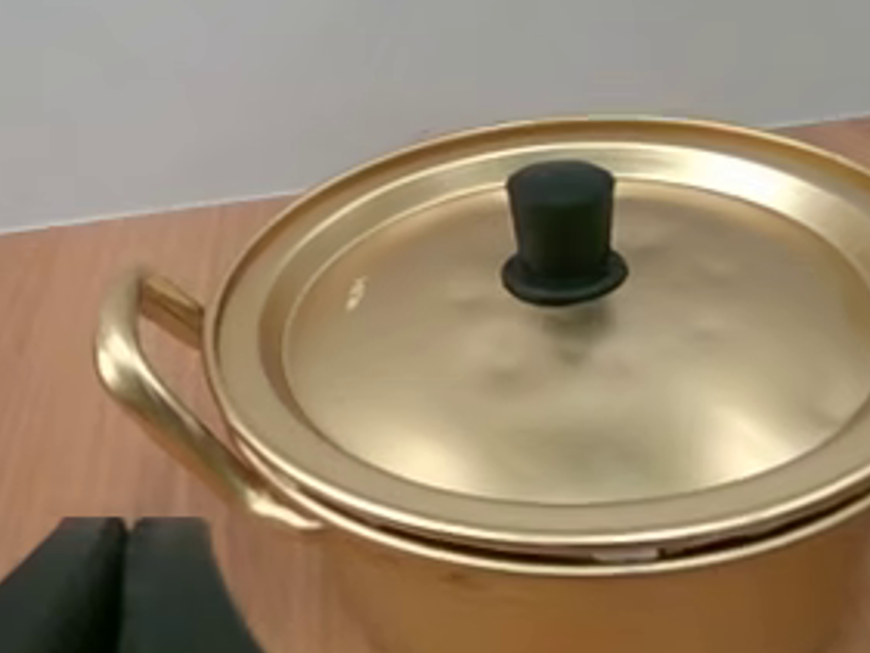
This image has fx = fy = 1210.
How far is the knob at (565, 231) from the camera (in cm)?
27.3
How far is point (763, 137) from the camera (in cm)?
31.0
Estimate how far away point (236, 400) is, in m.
0.26
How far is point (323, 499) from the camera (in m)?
0.23
